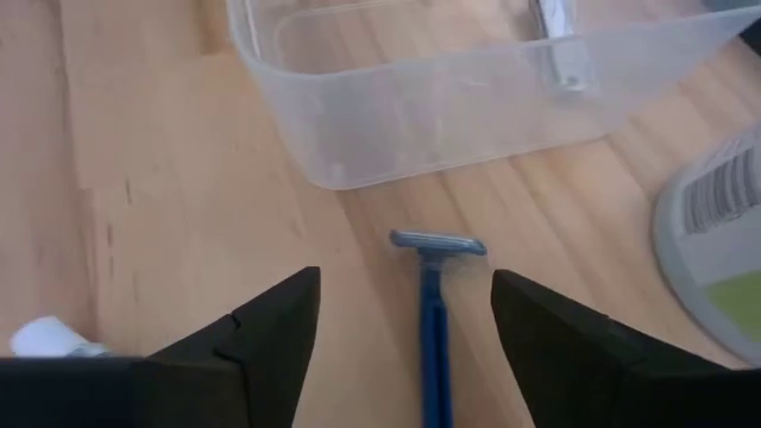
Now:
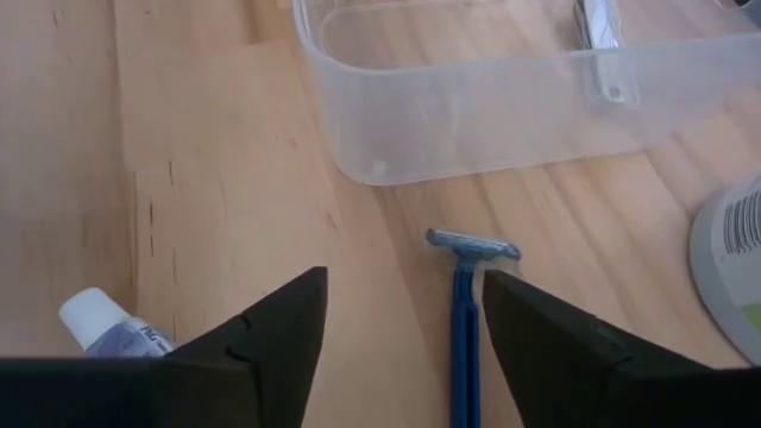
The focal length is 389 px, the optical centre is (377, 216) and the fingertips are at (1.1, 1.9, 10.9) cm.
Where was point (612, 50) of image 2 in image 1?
[568, 38]
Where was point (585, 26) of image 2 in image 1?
[540, 16]
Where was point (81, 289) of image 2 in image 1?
[34, 318]
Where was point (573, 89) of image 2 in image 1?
[532, 80]
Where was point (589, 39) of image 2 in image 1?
[544, 29]
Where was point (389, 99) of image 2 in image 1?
[347, 102]
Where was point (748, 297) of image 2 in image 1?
[709, 276]
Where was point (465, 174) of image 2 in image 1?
[429, 172]
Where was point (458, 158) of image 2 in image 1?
[421, 156]
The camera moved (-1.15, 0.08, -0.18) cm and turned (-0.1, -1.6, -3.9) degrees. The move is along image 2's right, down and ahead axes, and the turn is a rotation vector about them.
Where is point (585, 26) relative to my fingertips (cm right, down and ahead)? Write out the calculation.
Same point in image 1: (540, 16)
Lens distortion: small, but there's too little parallax to triangulate reliably
Estimated depth: about 22.3 cm
Right of the camera: about 12.1 cm
Down from the camera: about -11.0 cm
Offset = (right, down, depth) - fingertips = (12.1, -11.0, 22.3) - (1.1, 1.9, 10.9) = (11.0, -12.9, 11.4) cm
Is that point where the fingertips would close? no
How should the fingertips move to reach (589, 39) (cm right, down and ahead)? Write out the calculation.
Same point in image 1: (544, 29)
Lens distortion: small
Without the rotation = (544, 29) rotated by (0.1, 1.6, 3.9) degrees = (570, 38)
Disparity in x = 570 - 589 = -19 px
Pixels from centre = 570 - 377 = 193 px
Depth = (focal length * move right - pixels from centre * move ahead) / disparity = (389 * (-1.15) - 193 * (-0.18)) / (-19) = (-447.35 - (-34.74)) / (-19) = -412.61 / (-19) = 21.7 cm
Right of the camera: about 12.0 cm
Down from the camera: about -10.0 cm
Offset = (right, down, depth) - fingertips = (12.0, -10.0, 21.7) - (1.1, 1.9, 10.9) = (10.9, -11.9, 10.8) cm
Is that point where the fingertips would close? no
